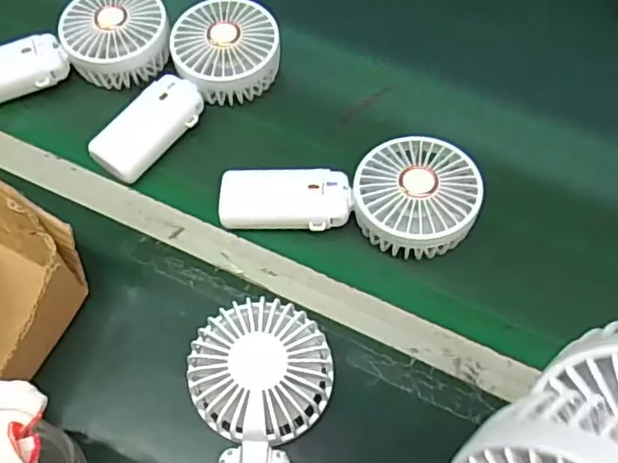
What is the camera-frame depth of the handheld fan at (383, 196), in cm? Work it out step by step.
Opposite edges: (223, 173), (478, 215)
True span across the line of sight ≈ 19.1 cm
Span in the image = √((478 − 223)² + (215 − 173)²) = 258 px
Focal length ≈ 610 px
Depth = focal length × true span ÷ span in the image = 610 × 19.1 ÷ 258 = 45.2 cm
